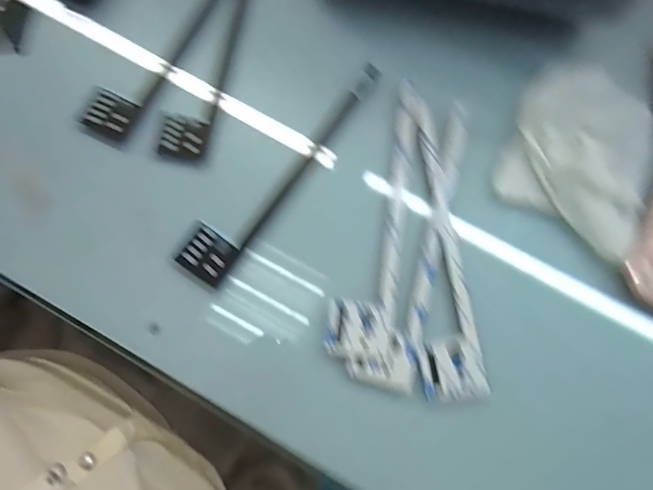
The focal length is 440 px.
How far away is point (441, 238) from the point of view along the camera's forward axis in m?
0.338

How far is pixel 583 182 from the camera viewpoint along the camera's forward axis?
0.353m

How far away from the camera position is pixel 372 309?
0.318 meters

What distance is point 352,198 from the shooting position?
1.100 ft

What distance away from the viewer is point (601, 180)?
0.354m

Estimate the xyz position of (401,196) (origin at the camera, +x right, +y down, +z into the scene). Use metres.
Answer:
(0.057, -0.038, 0.343)

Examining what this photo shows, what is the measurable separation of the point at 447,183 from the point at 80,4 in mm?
334

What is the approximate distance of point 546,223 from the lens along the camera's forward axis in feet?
1.174

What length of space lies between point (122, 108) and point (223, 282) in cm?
16.2

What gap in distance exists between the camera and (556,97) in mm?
362

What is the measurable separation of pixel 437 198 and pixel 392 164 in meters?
0.044

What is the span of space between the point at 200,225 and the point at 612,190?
0.314 metres

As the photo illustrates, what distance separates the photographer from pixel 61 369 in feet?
1.141

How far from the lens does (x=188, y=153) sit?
0.330 m

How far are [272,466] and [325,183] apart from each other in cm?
27.8

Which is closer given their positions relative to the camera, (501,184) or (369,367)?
(369,367)

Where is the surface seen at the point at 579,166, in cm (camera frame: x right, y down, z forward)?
(19.3, -6.0, 35.4)

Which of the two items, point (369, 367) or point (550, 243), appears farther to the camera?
point (550, 243)

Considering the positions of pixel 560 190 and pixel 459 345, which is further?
pixel 560 190

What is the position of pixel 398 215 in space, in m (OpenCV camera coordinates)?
(0.054, -0.022, 0.338)

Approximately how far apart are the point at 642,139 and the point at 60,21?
47.3cm
